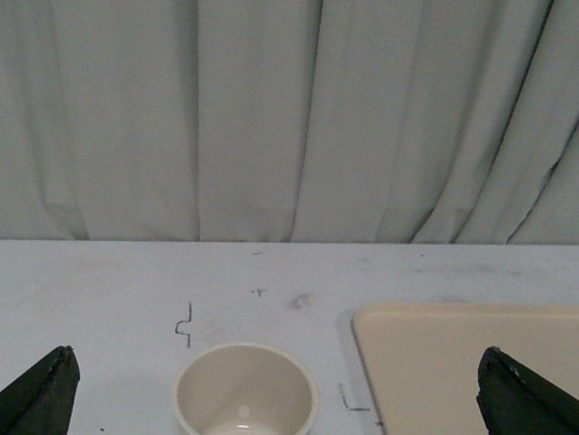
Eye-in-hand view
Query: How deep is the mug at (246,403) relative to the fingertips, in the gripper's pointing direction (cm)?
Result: 19.3
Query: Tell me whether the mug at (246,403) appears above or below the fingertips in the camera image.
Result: below
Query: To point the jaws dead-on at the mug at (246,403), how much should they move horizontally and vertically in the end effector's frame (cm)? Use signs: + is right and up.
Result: (1.0, -22.7)
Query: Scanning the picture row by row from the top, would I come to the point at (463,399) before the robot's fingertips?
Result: no
